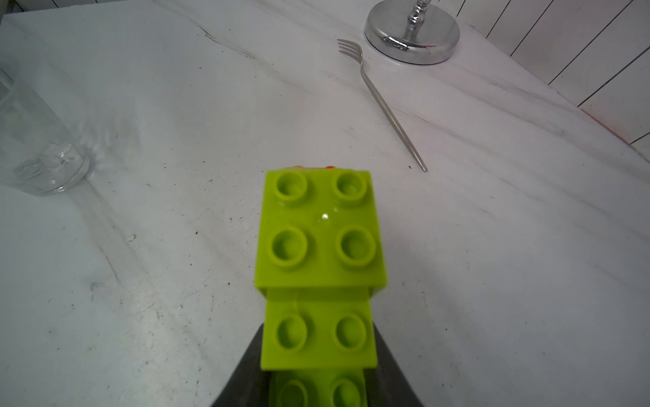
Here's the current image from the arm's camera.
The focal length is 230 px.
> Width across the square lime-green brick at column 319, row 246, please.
Edge to edge, the square lime-green brick at column 319, row 246 spans 34 mm.
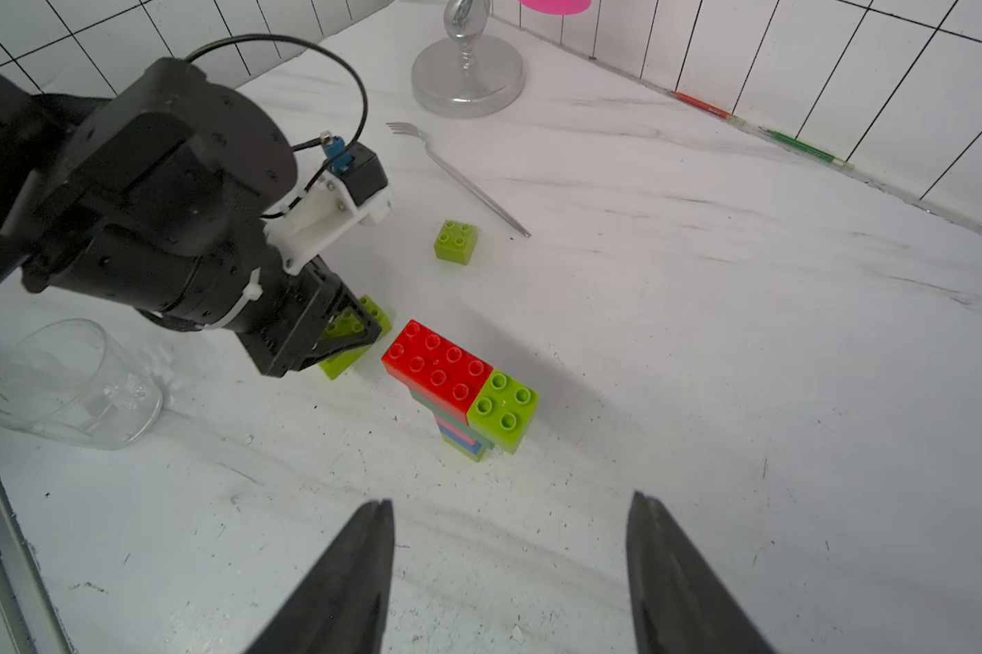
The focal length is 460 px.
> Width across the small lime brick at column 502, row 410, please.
Edge to edge, the small lime brick at column 502, row 410 spans 32 mm.
